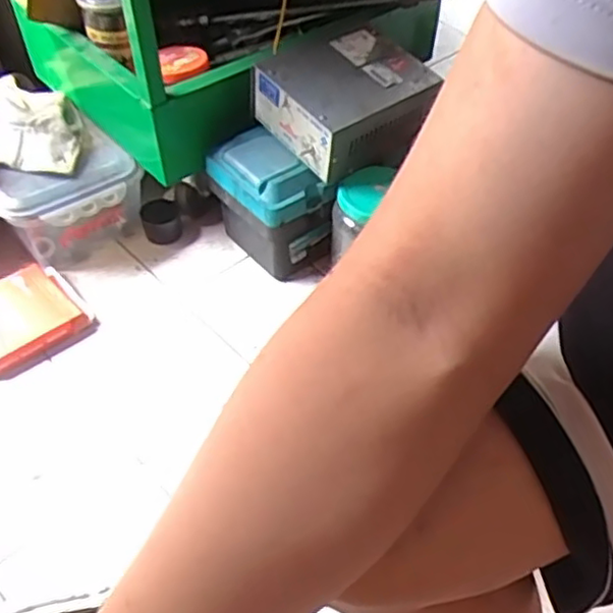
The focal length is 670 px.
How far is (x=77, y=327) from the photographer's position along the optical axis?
3.089 feet

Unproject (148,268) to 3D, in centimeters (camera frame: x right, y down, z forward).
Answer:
(-23.6, -5.6, 103.3)

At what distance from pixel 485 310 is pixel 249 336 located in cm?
75.5

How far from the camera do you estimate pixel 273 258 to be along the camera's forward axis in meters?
0.983

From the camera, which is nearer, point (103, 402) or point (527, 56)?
point (527, 56)

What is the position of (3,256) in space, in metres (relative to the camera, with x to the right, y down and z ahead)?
(-0.428, -0.070, 0.994)

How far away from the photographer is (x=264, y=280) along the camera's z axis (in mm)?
1029

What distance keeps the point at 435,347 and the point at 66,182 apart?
82.6 centimetres

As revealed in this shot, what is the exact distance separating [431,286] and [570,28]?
9.0 cm

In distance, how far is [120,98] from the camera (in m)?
1.052

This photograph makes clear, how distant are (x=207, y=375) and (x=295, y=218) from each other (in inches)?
9.78

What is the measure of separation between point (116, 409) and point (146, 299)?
0.183 metres

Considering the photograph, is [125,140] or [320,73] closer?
[320,73]

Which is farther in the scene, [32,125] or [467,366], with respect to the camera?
[32,125]

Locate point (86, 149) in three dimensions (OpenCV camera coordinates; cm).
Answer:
(-31.1, -22.2, 99.3)

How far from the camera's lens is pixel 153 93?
2.943 ft

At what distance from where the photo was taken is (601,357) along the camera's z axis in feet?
1.010

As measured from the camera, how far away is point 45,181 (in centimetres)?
94.4

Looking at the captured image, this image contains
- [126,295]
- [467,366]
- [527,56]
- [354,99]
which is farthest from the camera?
[126,295]

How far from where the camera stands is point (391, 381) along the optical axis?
0.240 m

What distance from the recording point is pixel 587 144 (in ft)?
0.620

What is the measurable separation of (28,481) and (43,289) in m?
0.277

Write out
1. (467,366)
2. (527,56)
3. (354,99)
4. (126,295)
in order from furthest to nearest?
(126,295) > (354,99) > (467,366) > (527,56)
